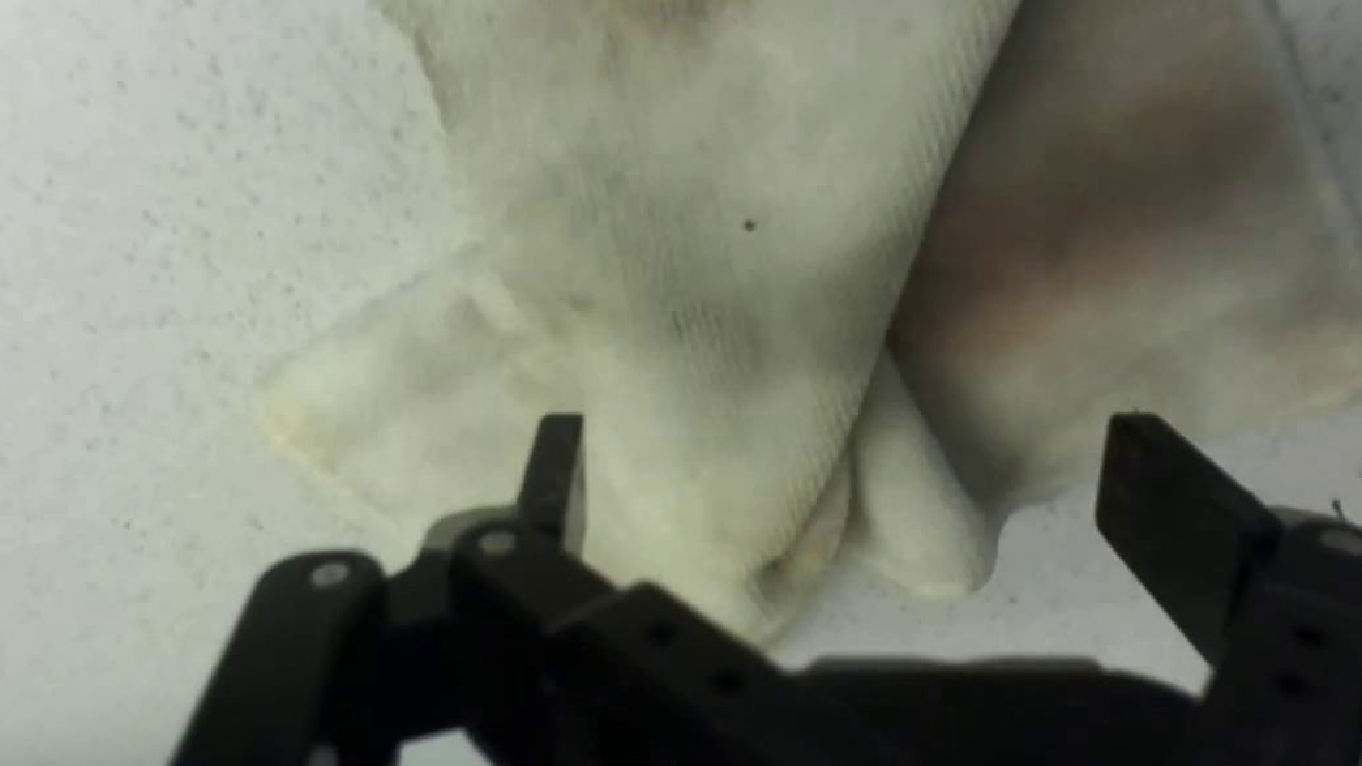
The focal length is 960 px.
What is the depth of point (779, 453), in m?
0.212
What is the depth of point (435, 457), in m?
0.281
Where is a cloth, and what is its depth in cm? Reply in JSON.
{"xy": [710, 61], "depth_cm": 19.3}
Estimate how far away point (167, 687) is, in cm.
38.6
